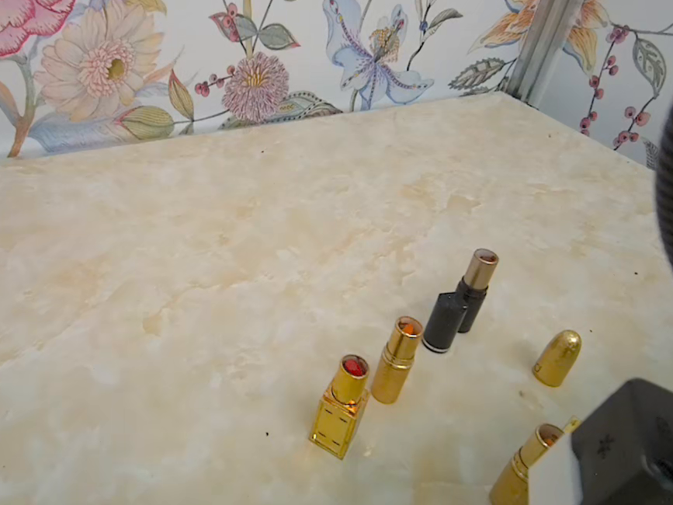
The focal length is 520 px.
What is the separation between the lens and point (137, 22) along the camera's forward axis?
0.528 meters

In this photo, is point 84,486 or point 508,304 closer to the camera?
point 84,486

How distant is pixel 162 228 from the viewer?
44.9cm

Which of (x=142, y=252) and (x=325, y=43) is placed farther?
(x=325, y=43)

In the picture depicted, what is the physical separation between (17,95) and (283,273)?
33.5cm

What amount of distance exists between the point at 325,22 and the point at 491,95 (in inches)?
12.07

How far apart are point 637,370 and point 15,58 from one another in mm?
598

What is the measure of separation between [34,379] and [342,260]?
0.266 metres

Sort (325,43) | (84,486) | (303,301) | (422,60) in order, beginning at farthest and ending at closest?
(422,60) > (325,43) > (303,301) > (84,486)

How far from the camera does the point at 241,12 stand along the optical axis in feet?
1.943

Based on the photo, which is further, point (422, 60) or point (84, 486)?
point (422, 60)

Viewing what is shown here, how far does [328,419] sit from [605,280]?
0.329 meters

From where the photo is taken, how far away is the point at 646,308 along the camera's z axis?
0.506 m

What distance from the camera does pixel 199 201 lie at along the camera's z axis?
0.494 meters

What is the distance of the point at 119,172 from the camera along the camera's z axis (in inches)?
19.81

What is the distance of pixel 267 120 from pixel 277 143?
96 millimetres

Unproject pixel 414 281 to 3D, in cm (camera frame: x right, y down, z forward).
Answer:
(6.1, 2.3, 46.9)

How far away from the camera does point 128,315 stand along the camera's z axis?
0.363 m

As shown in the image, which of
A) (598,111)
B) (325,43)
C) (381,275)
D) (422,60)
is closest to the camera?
(381,275)

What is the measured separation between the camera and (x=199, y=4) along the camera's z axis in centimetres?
55.7

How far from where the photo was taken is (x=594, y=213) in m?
0.624

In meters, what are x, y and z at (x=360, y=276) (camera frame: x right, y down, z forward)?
(0.016, 0.019, 0.460)

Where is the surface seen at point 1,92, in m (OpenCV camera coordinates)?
(-0.343, -0.154, 0.480)
